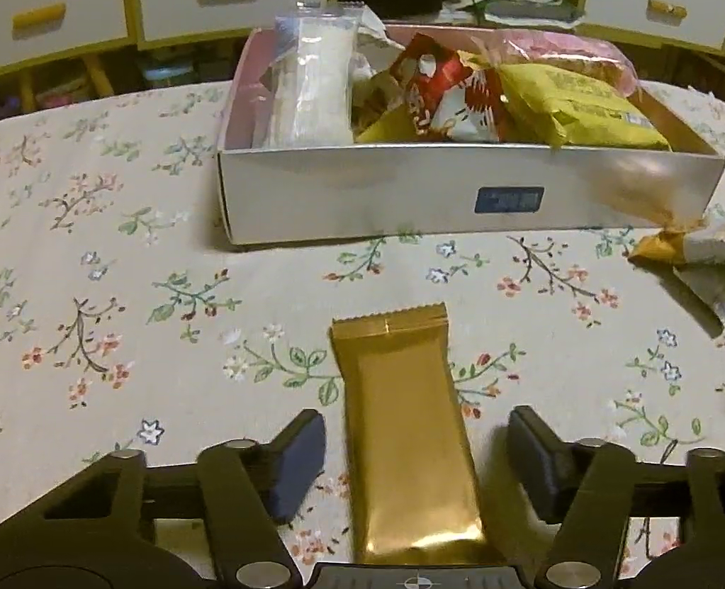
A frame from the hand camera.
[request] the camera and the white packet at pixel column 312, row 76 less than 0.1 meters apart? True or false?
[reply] false
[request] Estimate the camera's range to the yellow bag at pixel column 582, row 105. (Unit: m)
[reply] 0.212 meters
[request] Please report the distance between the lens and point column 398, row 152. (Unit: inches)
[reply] 8.0 inches
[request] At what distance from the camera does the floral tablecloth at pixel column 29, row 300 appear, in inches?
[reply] 8.2 inches
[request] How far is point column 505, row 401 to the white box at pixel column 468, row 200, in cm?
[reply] 9.3 centimeters
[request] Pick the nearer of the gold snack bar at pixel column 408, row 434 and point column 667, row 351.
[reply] the gold snack bar at pixel column 408, row 434
